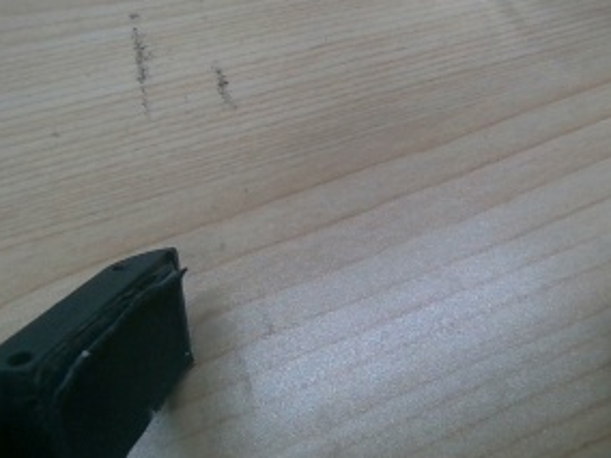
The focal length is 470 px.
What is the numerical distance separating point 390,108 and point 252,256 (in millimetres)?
54

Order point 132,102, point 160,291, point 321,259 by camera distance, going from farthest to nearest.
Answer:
point 132,102, point 321,259, point 160,291

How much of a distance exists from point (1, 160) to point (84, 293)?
7.8 cm

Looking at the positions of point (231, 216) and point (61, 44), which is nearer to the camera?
point (231, 216)

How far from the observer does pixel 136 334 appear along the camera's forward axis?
2.86 inches

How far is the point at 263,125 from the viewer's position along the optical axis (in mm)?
126

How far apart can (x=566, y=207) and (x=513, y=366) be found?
0.042 metres

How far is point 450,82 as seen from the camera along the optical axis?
0.127 metres

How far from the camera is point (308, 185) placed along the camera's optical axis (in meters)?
0.116

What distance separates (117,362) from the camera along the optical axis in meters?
0.069

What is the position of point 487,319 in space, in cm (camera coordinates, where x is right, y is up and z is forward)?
(3.9, -1.9, 9.6)

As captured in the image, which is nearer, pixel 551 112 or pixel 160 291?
pixel 160 291

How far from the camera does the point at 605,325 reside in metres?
0.092

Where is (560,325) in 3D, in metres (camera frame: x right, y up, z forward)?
(0.055, -0.021, 0.093)

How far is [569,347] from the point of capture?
0.091 m

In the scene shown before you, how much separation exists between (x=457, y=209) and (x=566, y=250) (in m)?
0.027

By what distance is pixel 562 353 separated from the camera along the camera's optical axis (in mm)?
91

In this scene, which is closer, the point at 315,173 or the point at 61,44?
the point at 315,173

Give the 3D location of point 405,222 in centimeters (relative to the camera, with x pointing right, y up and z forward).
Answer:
(2.4, 0.2, 10.9)

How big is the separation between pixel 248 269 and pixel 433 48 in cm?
8.3

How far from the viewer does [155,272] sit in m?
0.080

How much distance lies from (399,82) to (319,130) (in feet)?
0.089

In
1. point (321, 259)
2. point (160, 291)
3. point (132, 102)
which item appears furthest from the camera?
point (132, 102)
